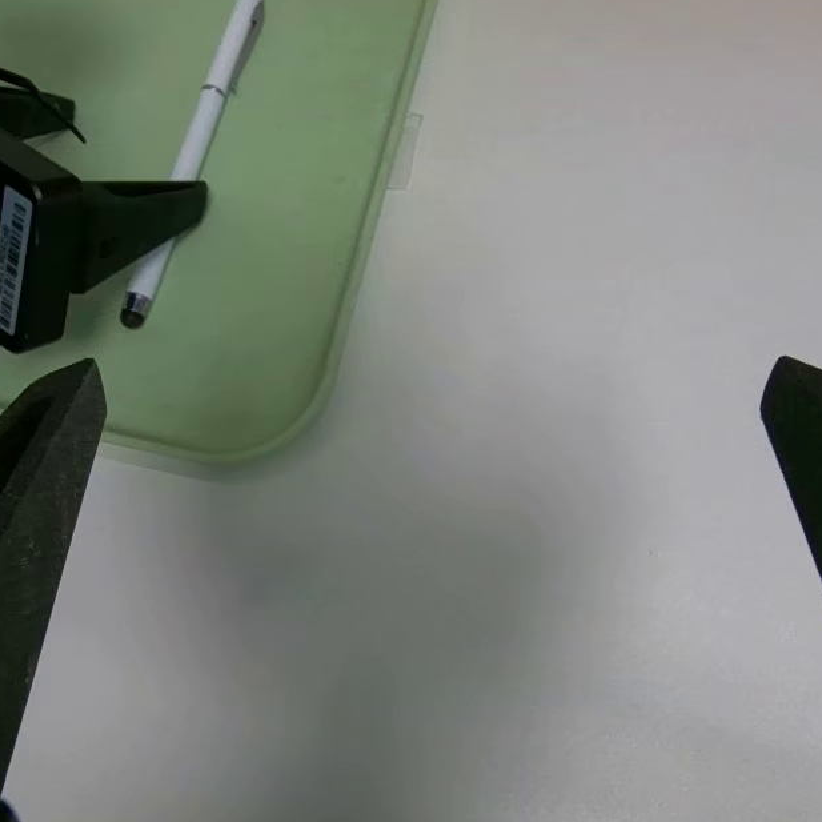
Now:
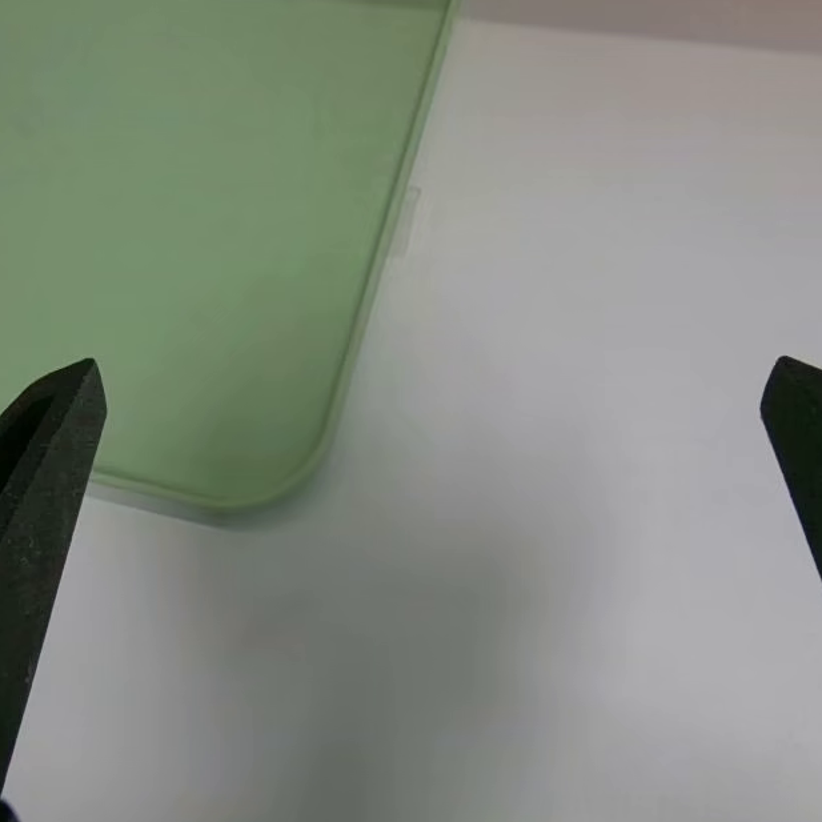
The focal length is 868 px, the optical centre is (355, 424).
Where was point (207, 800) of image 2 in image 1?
[211, 761]
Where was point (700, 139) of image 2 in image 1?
[723, 48]
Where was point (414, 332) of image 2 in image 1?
[417, 269]
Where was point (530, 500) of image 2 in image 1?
[542, 445]
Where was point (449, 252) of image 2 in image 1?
[453, 182]
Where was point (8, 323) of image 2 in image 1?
out of view
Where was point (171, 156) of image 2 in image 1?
[155, 89]
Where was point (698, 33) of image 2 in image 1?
out of view
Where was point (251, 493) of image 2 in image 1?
[248, 445]
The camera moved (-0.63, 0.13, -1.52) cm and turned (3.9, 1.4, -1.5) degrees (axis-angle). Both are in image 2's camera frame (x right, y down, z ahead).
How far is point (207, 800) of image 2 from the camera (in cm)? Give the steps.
In image 1: (211, 761)
Lens distortion: small
Corrected for the turn = (211, 761) rotated by (-3.9, -1.4, 1.5) degrees = (175, 828)
Parallax in x = 175 - 207 = -32 px
Pixels from centre = 175 - 355 = -180 px
Depth = (focal length * move right - pixels from centre * move ahead) / parallax = (868 * (-0.63) - (-180) * (-1.52)) / (-32) = (-546.84 - 273.6) / (-32) = -820.44 / (-32) = 25.6 cm
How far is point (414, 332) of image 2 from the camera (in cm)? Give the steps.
In image 1: (417, 269)
Lens distortion: small
Corrected for the turn = (417, 269) rotated by (-3.9, -1.4, 1.5) degrees = (398, 331)
Parallax in x = 398 - 414 = -16 px
Pixels from centre = 398 - 355 = 43 px
Depth = (focal length * move right - pixels from centre * move ahead) / parallax = (868 * (-0.63) - 43 * (-1.52)) / (-16) = (-546.84 - (-65.36)) / (-16) = -481.48 / (-16) = 30.1 cm
